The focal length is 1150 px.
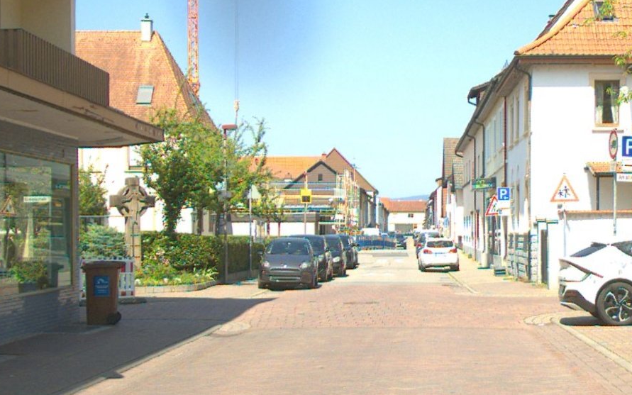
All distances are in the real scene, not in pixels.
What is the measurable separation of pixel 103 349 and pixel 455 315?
321 inches

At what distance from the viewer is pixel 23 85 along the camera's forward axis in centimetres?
1390

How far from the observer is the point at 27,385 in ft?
40.8

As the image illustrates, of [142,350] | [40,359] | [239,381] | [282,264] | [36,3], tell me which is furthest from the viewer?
[282,264]

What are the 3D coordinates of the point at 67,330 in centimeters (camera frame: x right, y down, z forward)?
(-396, 205, 1900)

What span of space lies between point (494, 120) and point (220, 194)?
1905 centimetres

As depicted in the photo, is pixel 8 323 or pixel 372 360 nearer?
pixel 372 360

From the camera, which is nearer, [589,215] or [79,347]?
[79,347]

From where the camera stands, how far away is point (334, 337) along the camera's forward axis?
17407 mm

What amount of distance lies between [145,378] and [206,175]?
82.5 feet

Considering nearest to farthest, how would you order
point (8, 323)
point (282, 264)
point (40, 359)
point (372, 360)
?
1. point (372, 360)
2. point (40, 359)
3. point (8, 323)
4. point (282, 264)

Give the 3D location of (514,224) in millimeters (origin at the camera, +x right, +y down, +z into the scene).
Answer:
(7414, 948, 42344)

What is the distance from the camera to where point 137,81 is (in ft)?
238

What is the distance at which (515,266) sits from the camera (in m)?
37.8

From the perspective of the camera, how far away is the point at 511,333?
59.3 ft

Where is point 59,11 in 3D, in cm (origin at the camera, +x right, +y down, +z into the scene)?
(-450, -314, 2112)

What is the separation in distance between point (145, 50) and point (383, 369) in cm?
6297

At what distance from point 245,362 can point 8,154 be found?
563 cm

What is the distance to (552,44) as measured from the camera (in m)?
35.1

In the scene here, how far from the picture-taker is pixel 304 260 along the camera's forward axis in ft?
114

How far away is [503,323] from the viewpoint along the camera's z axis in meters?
20.6

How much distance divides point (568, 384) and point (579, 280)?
26.3ft

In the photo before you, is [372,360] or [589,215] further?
[589,215]
